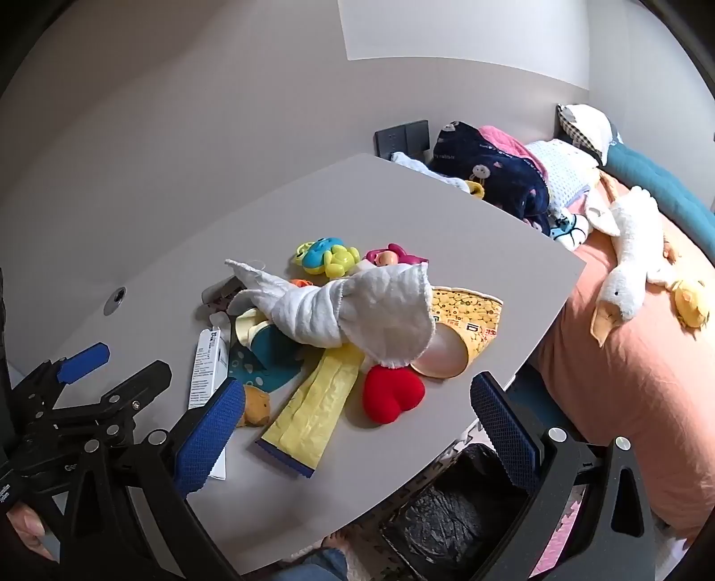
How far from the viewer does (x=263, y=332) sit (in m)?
0.217

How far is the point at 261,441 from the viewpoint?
18.5cm

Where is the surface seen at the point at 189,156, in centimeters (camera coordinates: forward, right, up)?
(34.3, -27.6, 23.7)

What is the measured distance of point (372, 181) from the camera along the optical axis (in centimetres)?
44.4

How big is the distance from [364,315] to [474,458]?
25.83 inches

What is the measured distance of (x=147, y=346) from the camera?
278 millimetres

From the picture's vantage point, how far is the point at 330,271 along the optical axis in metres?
0.276

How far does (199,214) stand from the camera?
418 mm

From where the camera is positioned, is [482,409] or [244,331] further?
[244,331]

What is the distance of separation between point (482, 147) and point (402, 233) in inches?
15.49

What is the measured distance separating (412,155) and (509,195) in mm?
279

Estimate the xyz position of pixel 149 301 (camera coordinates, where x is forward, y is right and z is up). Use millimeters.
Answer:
(333, -320, -1)

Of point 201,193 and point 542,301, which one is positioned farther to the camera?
point 201,193

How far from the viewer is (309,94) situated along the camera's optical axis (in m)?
0.397

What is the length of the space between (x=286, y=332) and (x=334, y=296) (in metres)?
0.052

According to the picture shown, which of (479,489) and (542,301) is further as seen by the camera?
(479,489)

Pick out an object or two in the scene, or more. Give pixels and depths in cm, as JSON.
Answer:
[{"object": "yellow wrapper", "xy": [313, 402], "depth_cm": 19.8}, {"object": "twisted white cloth", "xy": [353, 309], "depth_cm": 18.9}, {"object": "yellow paper cup", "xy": [460, 331], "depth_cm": 19.2}, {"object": "black liner", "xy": [452, 514], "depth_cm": 61.6}]

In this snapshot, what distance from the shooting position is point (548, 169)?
25.73 inches
